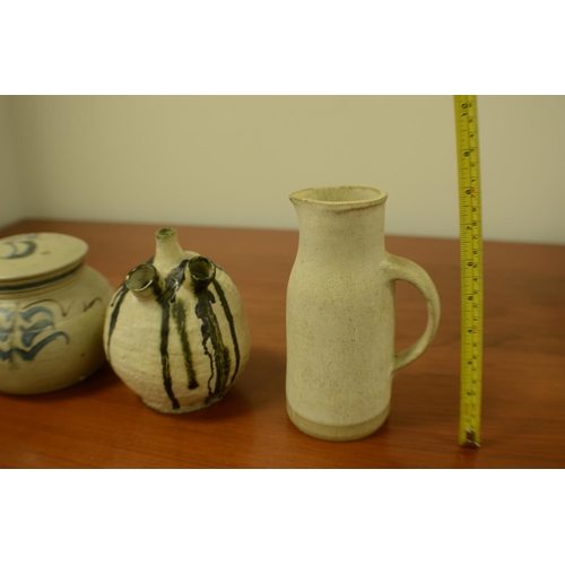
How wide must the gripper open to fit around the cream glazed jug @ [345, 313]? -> 4.6 in
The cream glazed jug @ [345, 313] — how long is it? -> 7.7 in
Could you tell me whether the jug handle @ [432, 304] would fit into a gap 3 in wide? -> yes
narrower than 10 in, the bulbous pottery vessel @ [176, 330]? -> yes
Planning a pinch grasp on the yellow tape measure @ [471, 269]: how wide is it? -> 0.6 in
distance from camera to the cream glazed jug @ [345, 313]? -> 25.3 in
